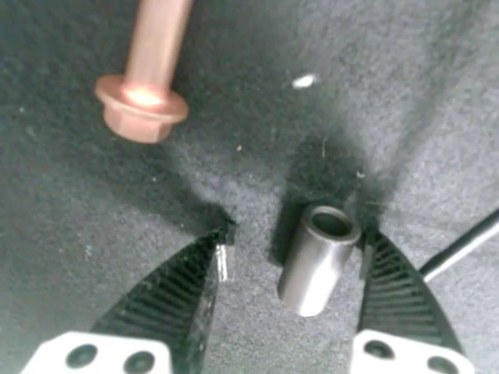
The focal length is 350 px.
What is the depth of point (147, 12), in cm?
8.9
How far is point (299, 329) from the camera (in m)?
0.175
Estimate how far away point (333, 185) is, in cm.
12.3
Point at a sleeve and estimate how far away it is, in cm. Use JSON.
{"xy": [318, 261], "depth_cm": 12.2}
